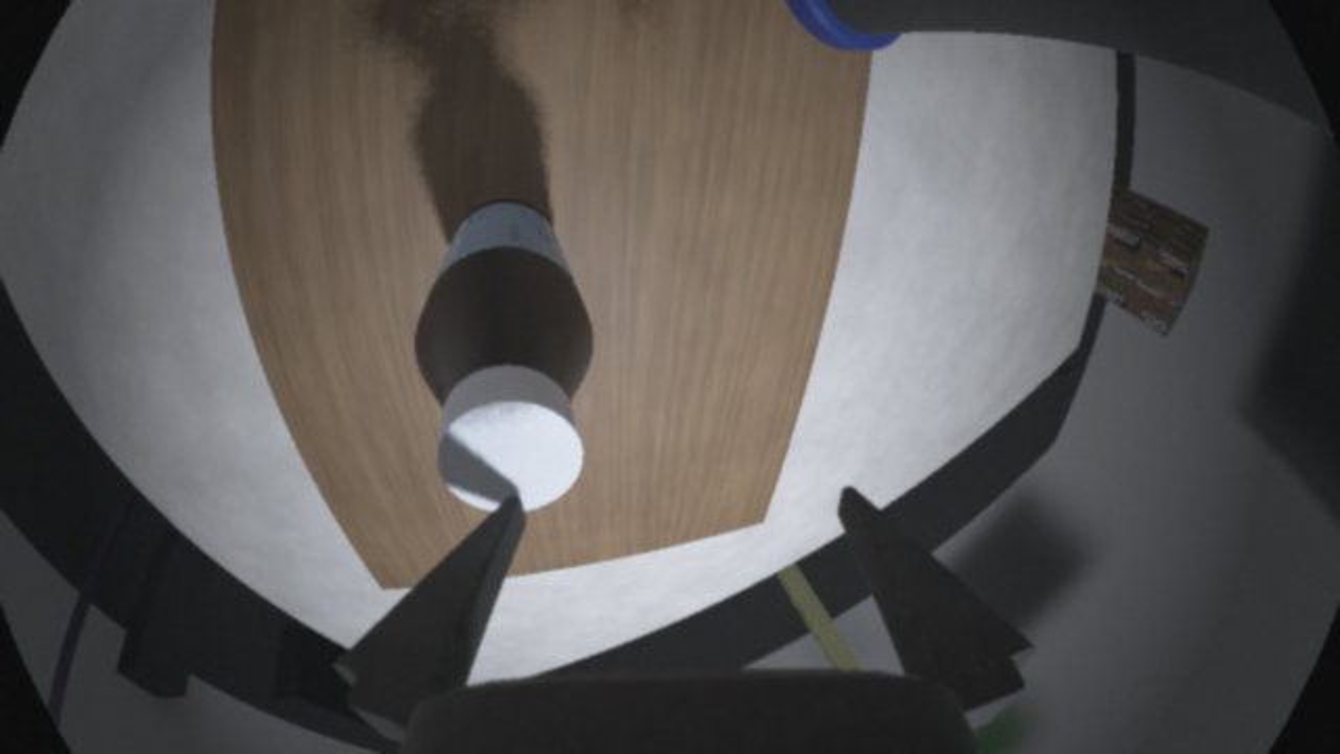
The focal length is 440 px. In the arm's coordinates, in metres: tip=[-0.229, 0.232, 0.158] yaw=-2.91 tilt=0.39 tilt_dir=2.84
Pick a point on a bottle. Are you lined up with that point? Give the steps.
Bottle: at (505, 325)
Going straight down, the gripper lands at: (567, 259)
Offset right in the image ≈ -0.027 m
Offset up in the image ≈ 0.029 m (as if seen from straight overhead; perspective puts the point's pixel below the landing spot)
Image right, in the arm's axes = (cos(yaw), sin(yaw)) = (cos(-2.91), sin(-2.91)) = (-0.973, -0.230)
Image up, in the arm's axes = (-sin(yaw), cos(yaw)) = (0.230, -0.973)
Move = offset right × image right + offset up × image up = -0.027 × (-0.973, -0.230) + 0.029 × (0.230, -0.973) = (0.033, -0.022) m
Goal = tip + move = (-0.229, 0.232) + (0.033, -0.022) = (-0.196, 0.210) m
Distance to move = √(0.033² + (-0.022)²) = 0.040 m
Lined up (within 0.02 m)? 0.040 ≥ 0.02, so no
